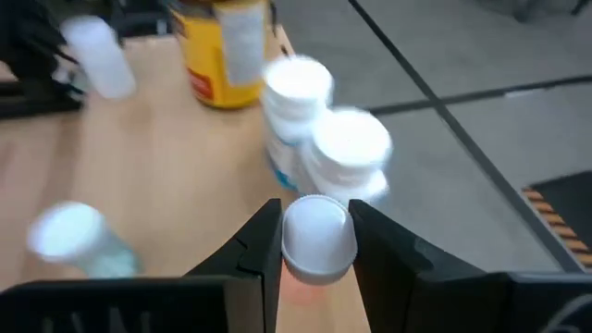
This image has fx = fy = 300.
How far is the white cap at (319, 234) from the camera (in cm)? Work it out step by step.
Actual size ≈ 2.9 cm
Endpoints: (319, 195), (319, 285)
Apparent size = 285 − 195 = 90 px
Distance = focal length × actual size / apparent size = 300 × 2.9 / 90 = 9.7 cm
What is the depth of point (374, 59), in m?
1.988
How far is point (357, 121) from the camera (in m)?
0.167
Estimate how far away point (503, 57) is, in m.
2.065
